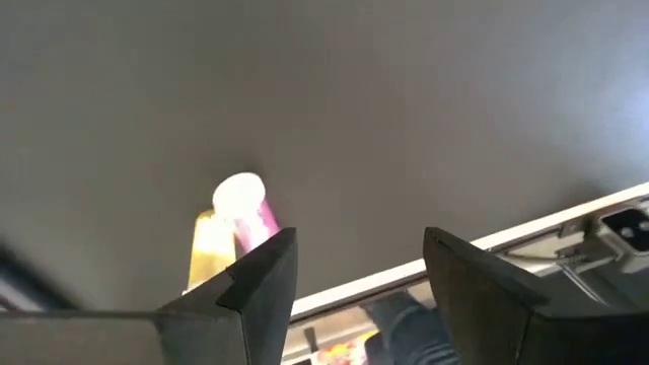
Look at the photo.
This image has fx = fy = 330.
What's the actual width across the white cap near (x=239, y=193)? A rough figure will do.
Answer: 3 centimeters
